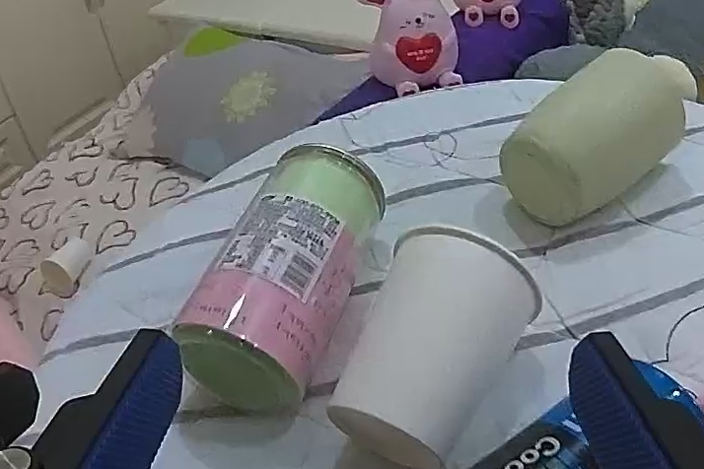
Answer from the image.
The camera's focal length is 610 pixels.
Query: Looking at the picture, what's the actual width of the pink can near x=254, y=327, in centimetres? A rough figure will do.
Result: 6 cm
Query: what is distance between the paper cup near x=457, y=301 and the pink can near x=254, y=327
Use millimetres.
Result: 83 mm
